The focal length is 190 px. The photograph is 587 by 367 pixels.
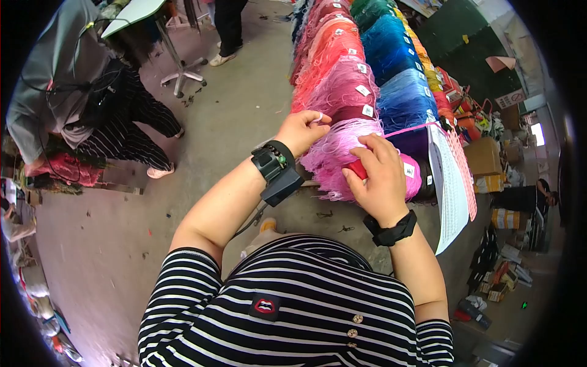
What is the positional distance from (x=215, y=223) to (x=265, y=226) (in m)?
1.029

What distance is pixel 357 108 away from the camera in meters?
0.329

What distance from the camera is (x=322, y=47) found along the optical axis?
18.36 inches

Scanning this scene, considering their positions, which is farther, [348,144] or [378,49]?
[378,49]

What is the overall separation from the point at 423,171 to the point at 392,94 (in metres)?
0.264

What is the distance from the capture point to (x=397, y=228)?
254 millimetres

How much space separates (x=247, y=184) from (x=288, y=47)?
86.61 inches

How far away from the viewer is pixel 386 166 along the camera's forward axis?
261mm

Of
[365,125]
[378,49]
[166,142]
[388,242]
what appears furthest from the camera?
[166,142]

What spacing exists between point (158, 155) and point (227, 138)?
53.9 cm

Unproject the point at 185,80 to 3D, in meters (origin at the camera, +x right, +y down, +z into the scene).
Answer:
(-0.916, -0.948, 1.319)

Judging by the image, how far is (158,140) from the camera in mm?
1230

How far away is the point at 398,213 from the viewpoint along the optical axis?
0.262m

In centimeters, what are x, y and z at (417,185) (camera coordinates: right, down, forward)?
(25.9, 0.1, 31.0)

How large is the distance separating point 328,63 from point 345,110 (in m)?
0.217

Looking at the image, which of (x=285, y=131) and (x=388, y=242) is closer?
(x=388, y=242)

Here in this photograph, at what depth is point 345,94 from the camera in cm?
34.8

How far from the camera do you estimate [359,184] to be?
0.292 meters

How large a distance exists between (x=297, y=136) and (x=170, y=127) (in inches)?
41.94

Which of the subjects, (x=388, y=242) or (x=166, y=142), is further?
(x=166, y=142)

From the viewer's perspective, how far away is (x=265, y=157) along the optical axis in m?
0.304

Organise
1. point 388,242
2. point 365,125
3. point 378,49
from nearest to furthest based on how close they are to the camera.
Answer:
point 388,242, point 365,125, point 378,49

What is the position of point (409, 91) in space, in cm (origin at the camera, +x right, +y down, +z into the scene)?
(32.7, -25.0, 37.8)
